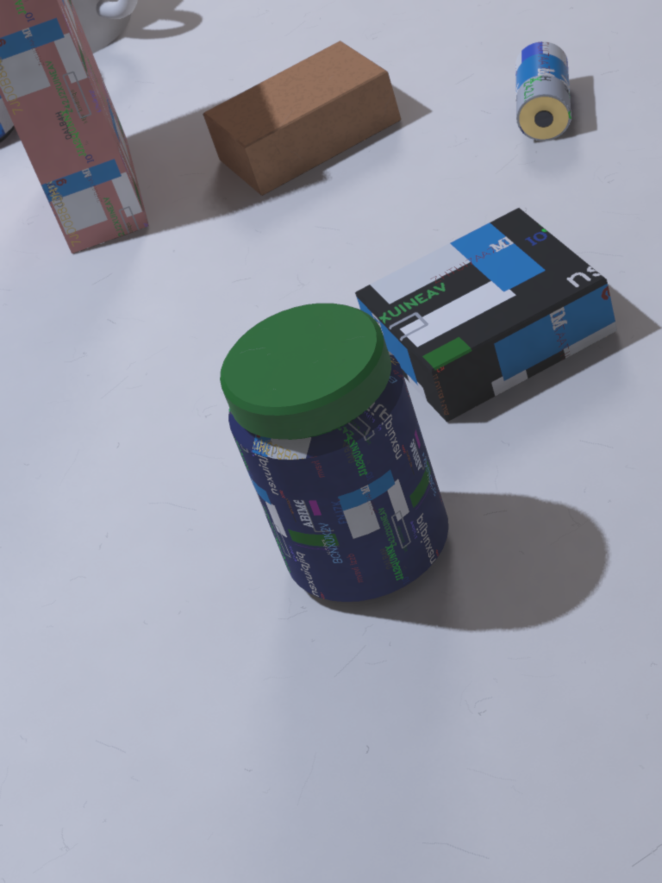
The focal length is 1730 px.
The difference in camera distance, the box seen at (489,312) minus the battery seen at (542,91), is -118 mm.
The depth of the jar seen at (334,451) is 586 mm.
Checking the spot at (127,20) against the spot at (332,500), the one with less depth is the spot at (332,500).
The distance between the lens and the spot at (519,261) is 722 mm.
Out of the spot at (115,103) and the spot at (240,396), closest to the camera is the spot at (240,396).
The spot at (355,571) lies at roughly 623 mm from the camera.
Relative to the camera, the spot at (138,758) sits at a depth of 614 mm.
